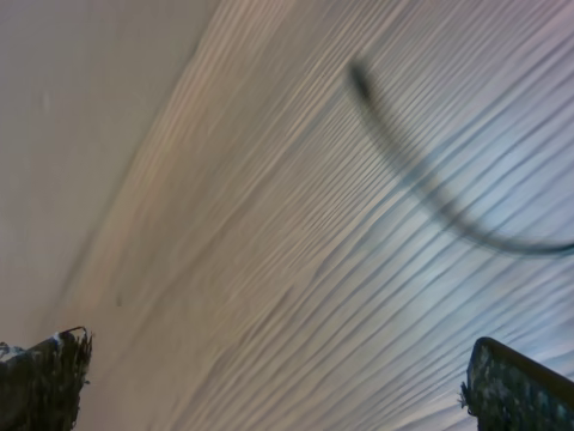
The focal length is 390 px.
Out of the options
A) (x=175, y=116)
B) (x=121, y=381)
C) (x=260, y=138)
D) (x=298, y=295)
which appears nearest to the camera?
(x=298, y=295)

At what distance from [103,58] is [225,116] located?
11.9 centimetres

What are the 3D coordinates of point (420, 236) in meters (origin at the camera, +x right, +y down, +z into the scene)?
(0.086, 0.013, 0.251)

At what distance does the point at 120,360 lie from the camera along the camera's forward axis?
48.0 cm

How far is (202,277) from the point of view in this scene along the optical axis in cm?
38.4

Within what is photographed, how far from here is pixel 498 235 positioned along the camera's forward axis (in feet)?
0.733

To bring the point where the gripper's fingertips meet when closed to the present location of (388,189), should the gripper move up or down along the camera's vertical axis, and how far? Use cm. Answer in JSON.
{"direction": "up", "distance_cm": 5.2}

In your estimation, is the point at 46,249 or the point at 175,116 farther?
the point at 46,249

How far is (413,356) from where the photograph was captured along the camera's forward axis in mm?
254

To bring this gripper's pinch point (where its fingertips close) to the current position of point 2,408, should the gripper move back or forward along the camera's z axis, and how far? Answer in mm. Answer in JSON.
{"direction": "back", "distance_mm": 30}

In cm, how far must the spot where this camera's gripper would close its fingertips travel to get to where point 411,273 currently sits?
18.0

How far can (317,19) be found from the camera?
0.988 feet

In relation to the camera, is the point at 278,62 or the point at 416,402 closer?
the point at 416,402

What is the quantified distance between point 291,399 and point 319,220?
14.8 cm

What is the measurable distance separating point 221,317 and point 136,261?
15.4cm

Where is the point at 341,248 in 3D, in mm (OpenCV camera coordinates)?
(40, 24, 288)

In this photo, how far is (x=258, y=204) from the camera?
1.110 ft

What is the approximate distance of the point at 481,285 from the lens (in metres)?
0.229

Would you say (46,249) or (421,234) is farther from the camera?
(46,249)

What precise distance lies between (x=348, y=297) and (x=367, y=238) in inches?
1.80

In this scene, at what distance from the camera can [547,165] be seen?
209 millimetres

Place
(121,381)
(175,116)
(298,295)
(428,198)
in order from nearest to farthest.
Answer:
(428,198) → (298,295) → (175,116) → (121,381)

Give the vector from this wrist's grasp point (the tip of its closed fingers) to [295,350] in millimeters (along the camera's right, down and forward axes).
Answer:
(9, 74, 218)

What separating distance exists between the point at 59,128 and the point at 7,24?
10.8cm

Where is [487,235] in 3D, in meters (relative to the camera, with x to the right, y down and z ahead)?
(0.117, 0.011, 0.227)

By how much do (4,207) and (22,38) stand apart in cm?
19.8

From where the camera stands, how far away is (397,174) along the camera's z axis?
261mm
